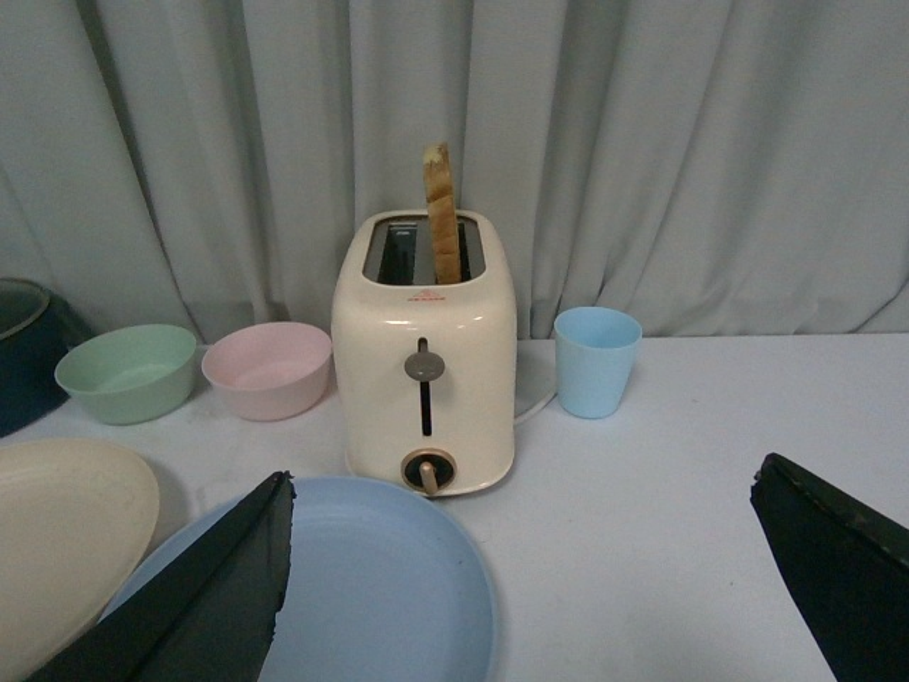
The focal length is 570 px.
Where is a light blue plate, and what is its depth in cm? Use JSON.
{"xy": [389, 600], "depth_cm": 36.0}
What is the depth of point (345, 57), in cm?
45.9
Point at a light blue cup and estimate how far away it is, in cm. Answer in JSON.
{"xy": [601, 365], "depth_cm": 48.1}
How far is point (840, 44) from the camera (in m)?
0.461
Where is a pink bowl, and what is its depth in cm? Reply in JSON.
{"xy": [266, 370], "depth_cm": 58.1}
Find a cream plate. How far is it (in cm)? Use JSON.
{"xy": [77, 496], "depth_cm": 43.6}
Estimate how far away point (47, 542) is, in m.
0.400
